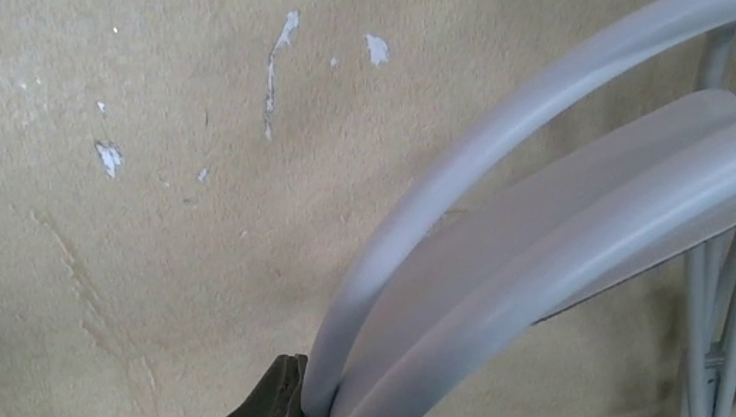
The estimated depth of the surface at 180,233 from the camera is 16.0 cm.
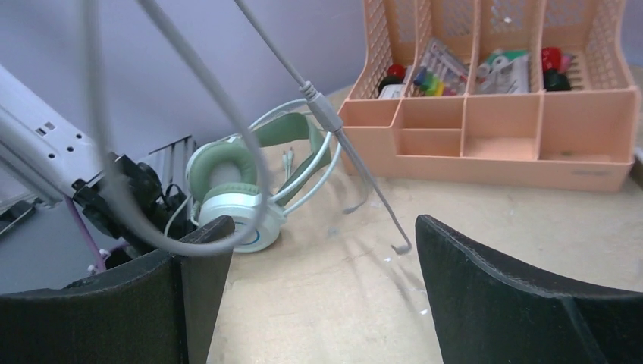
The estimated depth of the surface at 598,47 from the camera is 45.7 cm.
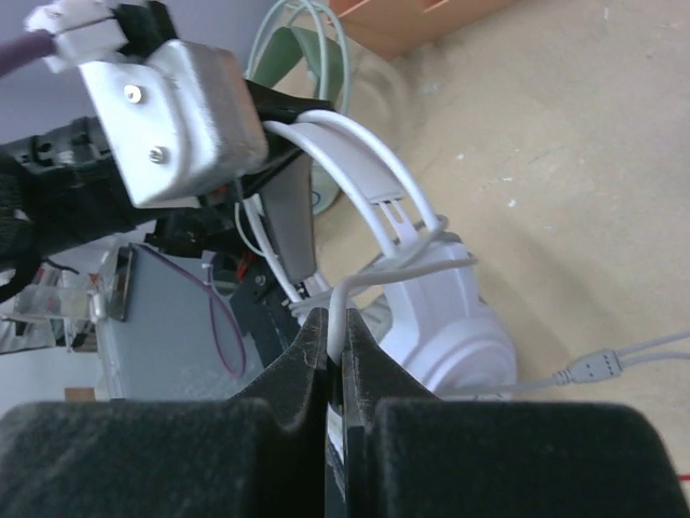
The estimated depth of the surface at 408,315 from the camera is 22.8 cm.
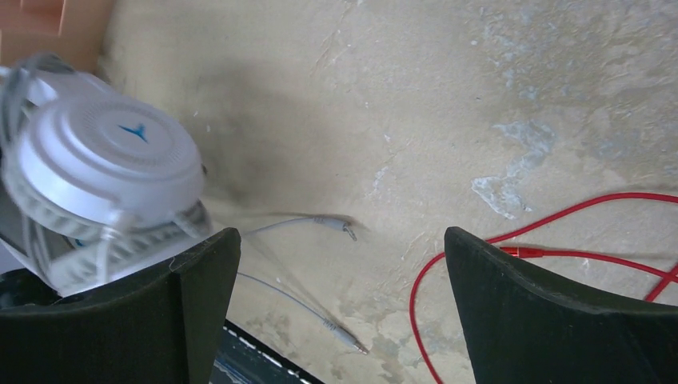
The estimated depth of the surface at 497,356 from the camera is 9.9 cm.
